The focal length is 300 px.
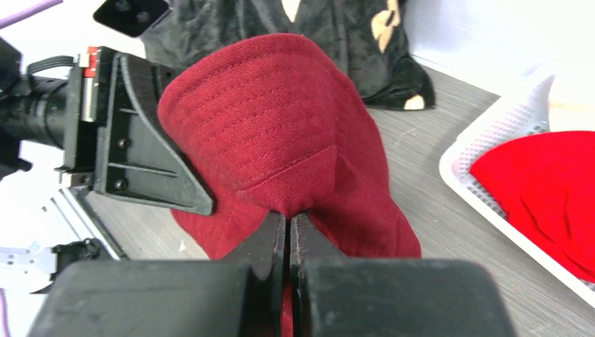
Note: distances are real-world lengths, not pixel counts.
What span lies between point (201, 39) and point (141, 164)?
1.227 feet

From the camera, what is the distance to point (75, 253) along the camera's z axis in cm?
56.2

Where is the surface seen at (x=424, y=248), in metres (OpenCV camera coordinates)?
(0.214, 0.124, 0.494)

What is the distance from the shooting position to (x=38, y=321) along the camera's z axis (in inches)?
1.21

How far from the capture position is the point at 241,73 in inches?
4.59

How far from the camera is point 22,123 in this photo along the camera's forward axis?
0.227 metres

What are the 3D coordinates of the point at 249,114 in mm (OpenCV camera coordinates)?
(-17, -23, 118)

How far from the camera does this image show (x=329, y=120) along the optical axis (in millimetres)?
140

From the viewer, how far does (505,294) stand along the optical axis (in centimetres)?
44.1

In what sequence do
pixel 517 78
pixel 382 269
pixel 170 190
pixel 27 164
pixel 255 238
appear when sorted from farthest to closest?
pixel 517 78, pixel 27 164, pixel 170 190, pixel 255 238, pixel 382 269

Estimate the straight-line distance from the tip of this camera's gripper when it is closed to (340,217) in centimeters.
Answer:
2.6

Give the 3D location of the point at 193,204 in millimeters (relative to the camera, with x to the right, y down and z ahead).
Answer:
(-69, 22, 207)

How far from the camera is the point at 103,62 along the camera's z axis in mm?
195

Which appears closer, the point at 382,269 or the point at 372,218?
the point at 382,269

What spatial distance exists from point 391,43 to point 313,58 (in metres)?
0.470

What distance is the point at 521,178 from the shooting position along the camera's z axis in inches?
18.15

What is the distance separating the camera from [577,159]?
0.447m

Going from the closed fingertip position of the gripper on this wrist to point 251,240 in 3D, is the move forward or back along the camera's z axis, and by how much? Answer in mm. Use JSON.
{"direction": "back", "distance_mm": 54}

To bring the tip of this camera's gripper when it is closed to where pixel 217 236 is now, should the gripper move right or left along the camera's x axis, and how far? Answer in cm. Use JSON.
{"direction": "left", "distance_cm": 5.0}

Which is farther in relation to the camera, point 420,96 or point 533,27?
point 420,96

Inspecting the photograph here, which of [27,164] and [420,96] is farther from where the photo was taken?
[420,96]

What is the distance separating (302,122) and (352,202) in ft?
0.166

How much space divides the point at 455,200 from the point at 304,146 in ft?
1.534

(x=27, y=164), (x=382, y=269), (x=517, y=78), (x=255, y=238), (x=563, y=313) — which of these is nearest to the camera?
(x=382, y=269)

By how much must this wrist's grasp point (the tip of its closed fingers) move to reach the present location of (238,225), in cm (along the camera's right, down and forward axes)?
(-3.4, 1.8, 5.3)

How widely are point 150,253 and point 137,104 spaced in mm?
533
